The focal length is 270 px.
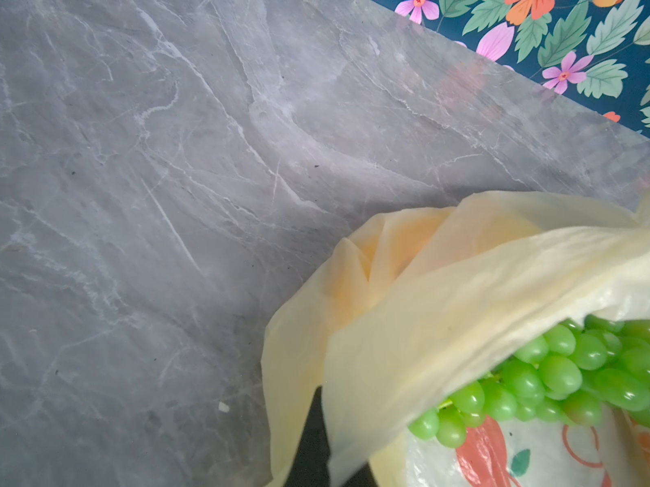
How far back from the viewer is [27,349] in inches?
5.01

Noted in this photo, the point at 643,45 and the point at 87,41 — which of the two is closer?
the point at 87,41

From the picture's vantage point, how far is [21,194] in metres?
0.15

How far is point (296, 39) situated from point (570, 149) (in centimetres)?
34.9

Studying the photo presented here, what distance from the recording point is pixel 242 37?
9.31 inches

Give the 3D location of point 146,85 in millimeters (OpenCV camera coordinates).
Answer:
(-122, -103, 194)

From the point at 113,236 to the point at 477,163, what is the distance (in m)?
0.30

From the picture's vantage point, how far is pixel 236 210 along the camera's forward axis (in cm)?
17.7

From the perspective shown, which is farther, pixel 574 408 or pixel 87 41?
pixel 87 41

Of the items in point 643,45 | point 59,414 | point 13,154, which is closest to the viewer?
point 59,414

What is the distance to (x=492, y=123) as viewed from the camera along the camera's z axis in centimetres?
29.9

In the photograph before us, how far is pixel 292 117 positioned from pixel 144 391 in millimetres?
190

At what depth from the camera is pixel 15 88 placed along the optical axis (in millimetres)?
169

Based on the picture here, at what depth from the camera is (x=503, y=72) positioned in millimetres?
350

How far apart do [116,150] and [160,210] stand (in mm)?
47

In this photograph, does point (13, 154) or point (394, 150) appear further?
point (394, 150)

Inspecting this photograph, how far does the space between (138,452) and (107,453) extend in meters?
0.01

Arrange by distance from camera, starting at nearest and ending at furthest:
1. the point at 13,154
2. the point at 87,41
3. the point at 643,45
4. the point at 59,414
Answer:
the point at 59,414
the point at 13,154
the point at 87,41
the point at 643,45

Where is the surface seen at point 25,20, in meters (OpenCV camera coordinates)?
(-0.196, -0.138, 0.188)

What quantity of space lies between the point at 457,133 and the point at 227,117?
218 mm

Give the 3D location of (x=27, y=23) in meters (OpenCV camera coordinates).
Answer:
(-0.194, -0.136, 0.188)

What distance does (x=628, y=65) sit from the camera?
0.36 m

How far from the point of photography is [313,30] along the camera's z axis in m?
0.27
